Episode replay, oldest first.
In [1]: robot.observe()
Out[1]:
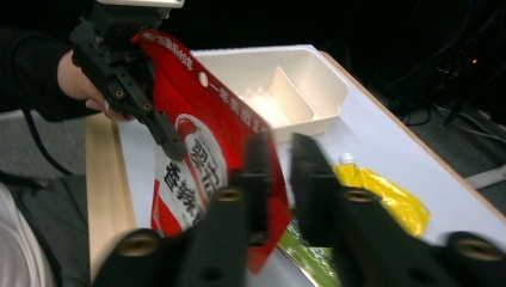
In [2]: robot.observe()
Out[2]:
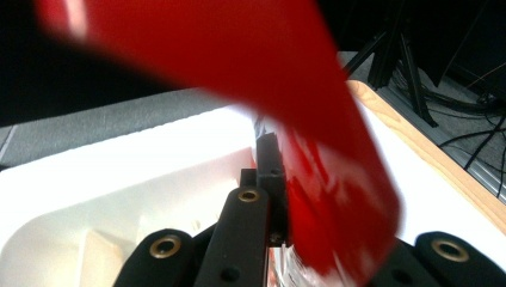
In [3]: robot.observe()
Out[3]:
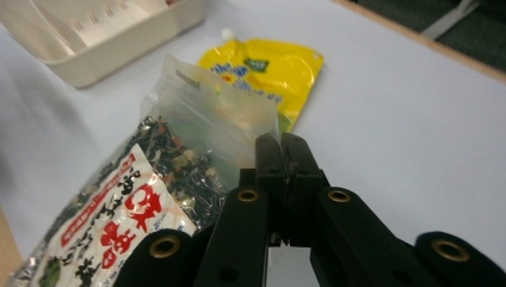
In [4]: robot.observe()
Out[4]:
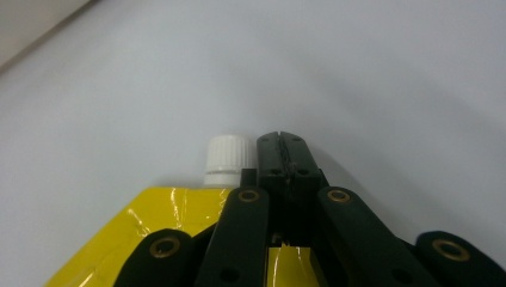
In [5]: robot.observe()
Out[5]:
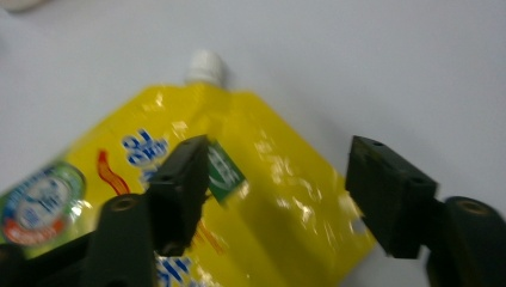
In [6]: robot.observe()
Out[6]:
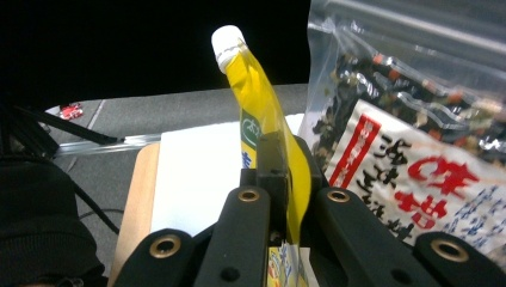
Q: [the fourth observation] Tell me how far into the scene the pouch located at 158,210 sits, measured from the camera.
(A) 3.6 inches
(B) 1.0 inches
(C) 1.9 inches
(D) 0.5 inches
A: (A) 3.6 inches
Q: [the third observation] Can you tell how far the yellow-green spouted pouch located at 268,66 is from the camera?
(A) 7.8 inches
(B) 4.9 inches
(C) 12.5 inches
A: (C) 12.5 inches
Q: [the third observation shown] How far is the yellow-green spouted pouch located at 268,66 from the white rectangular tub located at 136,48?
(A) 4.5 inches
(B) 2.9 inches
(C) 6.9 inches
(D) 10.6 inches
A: (C) 6.9 inches
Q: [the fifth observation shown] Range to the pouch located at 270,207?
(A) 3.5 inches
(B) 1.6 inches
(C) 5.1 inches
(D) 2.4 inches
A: (C) 5.1 inches
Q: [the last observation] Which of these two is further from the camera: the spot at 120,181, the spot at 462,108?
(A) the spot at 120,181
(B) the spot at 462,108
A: (A) the spot at 120,181
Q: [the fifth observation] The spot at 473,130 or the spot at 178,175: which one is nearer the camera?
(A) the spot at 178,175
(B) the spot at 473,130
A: (A) the spot at 178,175
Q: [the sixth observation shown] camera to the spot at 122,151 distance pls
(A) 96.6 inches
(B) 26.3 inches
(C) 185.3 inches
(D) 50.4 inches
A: (D) 50.4 inches
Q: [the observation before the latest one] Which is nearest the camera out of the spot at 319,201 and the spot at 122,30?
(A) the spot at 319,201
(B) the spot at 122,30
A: (A) the spot at 319,201
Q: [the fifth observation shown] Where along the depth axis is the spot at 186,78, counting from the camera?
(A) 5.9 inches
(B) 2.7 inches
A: (A) 5.9 inches
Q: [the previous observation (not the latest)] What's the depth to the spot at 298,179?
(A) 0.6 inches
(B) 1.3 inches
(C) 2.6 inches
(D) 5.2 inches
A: (D) 5.2 inches
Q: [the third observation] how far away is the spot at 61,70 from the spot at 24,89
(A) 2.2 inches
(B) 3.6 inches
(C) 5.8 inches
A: (B) 3.6 inches
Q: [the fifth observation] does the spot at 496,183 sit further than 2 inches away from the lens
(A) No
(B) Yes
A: (B) Yes
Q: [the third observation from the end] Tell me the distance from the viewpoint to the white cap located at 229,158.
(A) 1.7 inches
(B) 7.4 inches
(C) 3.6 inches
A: (C) 3.6 inches
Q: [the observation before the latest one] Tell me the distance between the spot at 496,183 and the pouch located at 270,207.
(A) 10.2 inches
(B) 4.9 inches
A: (B) 4.9 inches
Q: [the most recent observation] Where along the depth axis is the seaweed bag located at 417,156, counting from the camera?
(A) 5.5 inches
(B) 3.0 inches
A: (A) 5.5 inches
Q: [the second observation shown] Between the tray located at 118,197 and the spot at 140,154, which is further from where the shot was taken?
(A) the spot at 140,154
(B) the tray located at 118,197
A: (A) the spot at 140,154
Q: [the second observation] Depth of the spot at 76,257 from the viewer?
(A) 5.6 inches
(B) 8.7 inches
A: (B) 8.7 inches
